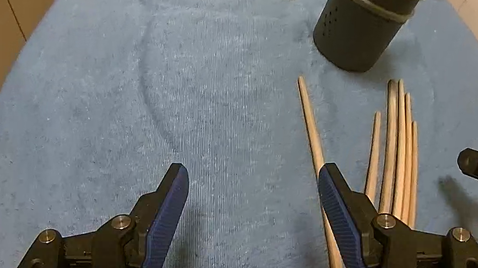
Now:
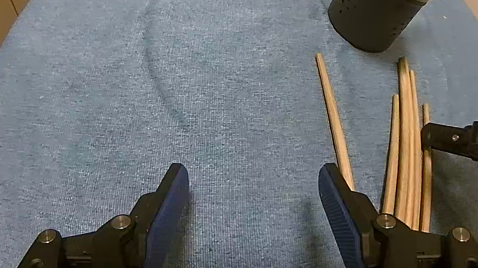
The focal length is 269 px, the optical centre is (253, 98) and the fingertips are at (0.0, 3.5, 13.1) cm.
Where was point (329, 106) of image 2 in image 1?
[309, 127]
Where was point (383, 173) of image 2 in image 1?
[362, 188]
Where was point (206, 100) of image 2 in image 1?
[195, 123]
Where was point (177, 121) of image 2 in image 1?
[168, 142]
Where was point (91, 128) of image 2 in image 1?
[92, 147]
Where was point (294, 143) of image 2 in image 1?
[274, 162]
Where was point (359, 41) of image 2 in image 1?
[342, 62]
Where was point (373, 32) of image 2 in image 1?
[355, 53]
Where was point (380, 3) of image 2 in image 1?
[359, 25]
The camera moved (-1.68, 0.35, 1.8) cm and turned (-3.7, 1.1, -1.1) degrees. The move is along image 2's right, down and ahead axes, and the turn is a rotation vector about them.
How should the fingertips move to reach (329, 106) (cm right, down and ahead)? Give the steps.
In image 1: (309, 127)
Lens distortion: small
Corrected for the turn = (309, 127) rotated by (3.7, -1.1, 1.1) degrees = (303, 110)
Disparity in x = 303 - 329 = -26 px
Pixels from centre = 303 - 253 = 50 px
Depth = (focal length × move right - pixels from centre × move ahead) / disparity = (269 × (-1.68) - 50 × 1.8) / (-26) = (-451.92 - 90) / (-26) = -541.92 / (-26) = 20.8 cm
Right of the camera ≈ 6.1 cm
Down from the camera ≈ 0.7 cm
From the fingertips = (right, down, depth) - fingertips = (6.1, 0.7, 20.8) - (0.0, 3.5, 13.1) = (6.1, -2.8, 7.7) cm
Between the fingers? no
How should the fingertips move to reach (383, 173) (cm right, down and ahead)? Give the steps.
In image 1: (362, 188)
Lens distortion: too large to triangulate
Estimated depth ≈ 18.2 cm
Right of the camera ≈ 9.9 cm
Down from the camera ≈ 5.7 cm
From the fingertips = (right, down, depth) - fingertips = (9.9, 5.7, 18.2) - (0.0, 3.5, 13.1) = (9.9, 2.2, 5.1) cm
Between the fingers? no
